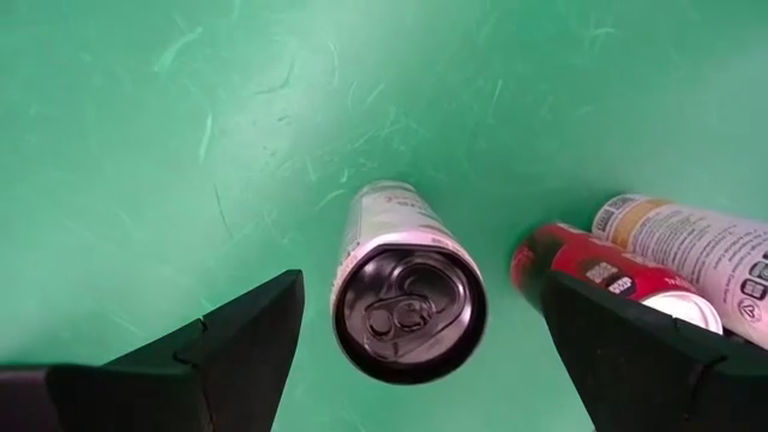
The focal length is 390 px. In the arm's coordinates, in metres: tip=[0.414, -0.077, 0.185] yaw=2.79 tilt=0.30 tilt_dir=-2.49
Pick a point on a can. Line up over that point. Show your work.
Can: at (409, 307)
Spot straight below the gripper: (402, 265)
Offset right in the picture ≈ 0.003 m
Offset up in the picture ≈ -0.016 m
Picture right, in the arm's axes = (cos(yaw), sin(yaw)) = (cos(2.79), sin(2.79)) = (-0.939, 0.344)
Picture up, in the arm's axes = (-sin(yaw), cos(yaw)) = (-0.344, -0.939)
Move = offset right · picture right + offset up · picture up = 0.003 · (-0.939, 0.344) + (-0.016) · (-0.344, -0.939) = (0.003, 0.016) m
New position = tip + move = (0.414, -0.077) + (0.003, 0.016) = (0.417, -0.061) m
Distance to move = √(0.003² + 0.016²) = 0.016 m
Already lined up (within 0.02 m)? 0.016 < 0.02, so yes
